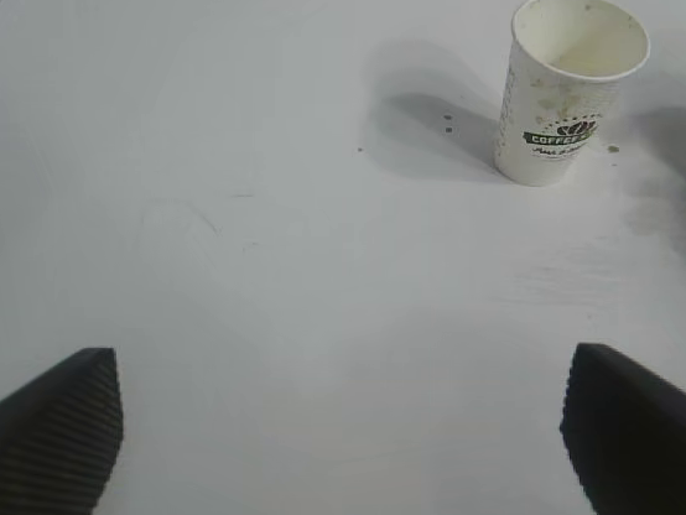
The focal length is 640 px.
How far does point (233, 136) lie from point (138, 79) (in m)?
0.107

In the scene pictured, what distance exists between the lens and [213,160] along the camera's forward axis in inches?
19.15

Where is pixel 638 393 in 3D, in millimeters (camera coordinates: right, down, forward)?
(45, 21, 99)

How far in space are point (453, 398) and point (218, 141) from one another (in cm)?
26.4

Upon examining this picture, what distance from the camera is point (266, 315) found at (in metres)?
0.413

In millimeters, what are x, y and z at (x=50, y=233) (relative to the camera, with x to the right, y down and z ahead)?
(-203, -17, 449)

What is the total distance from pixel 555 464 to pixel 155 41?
1.525 feet

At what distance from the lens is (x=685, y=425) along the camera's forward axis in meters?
0.089

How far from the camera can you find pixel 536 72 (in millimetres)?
377

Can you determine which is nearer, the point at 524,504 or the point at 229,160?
the point at 524,504

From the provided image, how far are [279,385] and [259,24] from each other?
34.9 centimetres

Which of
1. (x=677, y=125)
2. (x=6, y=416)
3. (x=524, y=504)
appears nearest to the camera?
(x=6, y=416)

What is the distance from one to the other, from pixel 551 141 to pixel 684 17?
0.280 m

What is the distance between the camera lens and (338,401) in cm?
38.1

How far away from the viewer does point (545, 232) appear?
1.473 ft

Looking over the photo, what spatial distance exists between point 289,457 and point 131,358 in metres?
0.116

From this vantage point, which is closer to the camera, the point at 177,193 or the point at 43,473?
the point at 43,473

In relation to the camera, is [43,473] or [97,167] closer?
[43,473]

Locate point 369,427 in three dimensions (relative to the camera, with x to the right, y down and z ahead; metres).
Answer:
(0.015, 0.098, 0.373)

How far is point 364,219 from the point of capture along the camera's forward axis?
455 mm

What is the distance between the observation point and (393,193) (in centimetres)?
46.9

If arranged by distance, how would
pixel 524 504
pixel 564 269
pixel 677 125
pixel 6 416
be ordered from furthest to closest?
pixel 677 125 > pixel 564 269 > pixel 524 504 > pixel 6 416

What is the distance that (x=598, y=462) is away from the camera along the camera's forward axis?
0.112m
